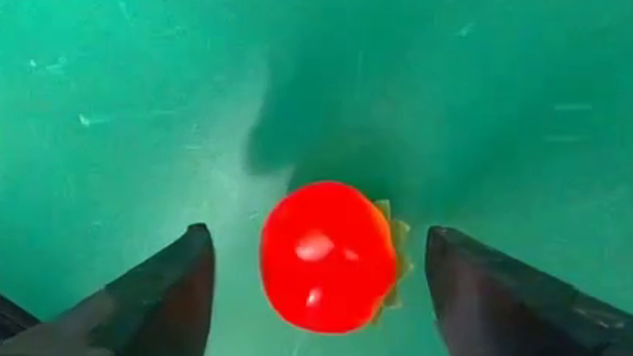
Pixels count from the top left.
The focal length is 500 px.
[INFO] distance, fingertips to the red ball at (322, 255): 1.5 cm
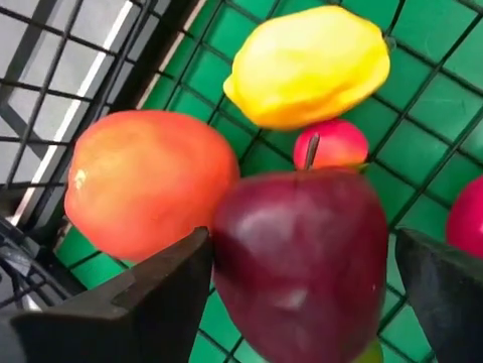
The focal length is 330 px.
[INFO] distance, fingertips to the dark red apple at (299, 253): 2.2 cm
